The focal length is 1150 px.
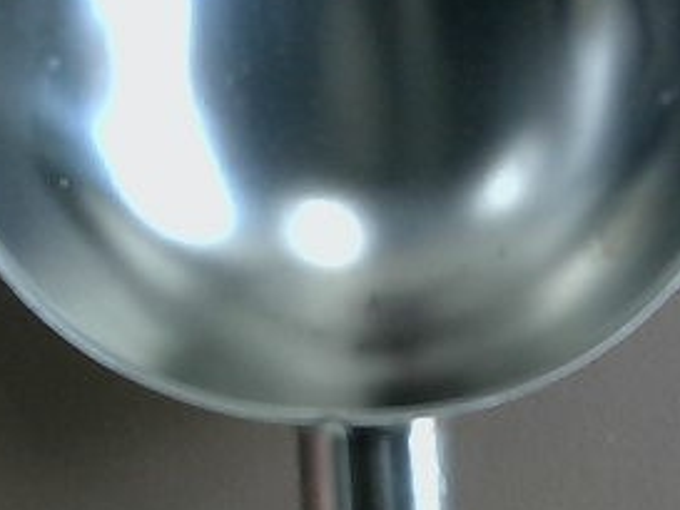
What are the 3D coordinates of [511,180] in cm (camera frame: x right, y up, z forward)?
(2.0, 0.9, 13.7)

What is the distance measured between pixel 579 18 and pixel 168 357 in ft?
0.207

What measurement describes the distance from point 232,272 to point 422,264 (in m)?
0.022

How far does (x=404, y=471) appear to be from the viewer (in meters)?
0.153

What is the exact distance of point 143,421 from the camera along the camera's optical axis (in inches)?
6.74

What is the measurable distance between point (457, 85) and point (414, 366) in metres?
0.038

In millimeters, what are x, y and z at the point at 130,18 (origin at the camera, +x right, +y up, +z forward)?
(-24, 28, 138)

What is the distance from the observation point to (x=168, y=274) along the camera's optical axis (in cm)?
13.1

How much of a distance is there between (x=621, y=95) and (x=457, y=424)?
58mm

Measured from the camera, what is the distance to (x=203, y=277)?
13.1 cm

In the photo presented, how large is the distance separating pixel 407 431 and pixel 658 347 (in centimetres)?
4.8

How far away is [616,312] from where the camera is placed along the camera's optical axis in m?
0.132

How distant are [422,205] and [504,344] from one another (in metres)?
0.021

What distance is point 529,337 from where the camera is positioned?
0.128 metres

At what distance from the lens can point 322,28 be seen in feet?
0.467

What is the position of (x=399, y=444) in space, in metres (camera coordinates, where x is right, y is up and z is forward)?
(0.008, -0.025, 0.149)

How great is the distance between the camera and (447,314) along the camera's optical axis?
0.127 metres

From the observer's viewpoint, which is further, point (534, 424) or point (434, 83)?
point (534, 424)

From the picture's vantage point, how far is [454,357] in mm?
125
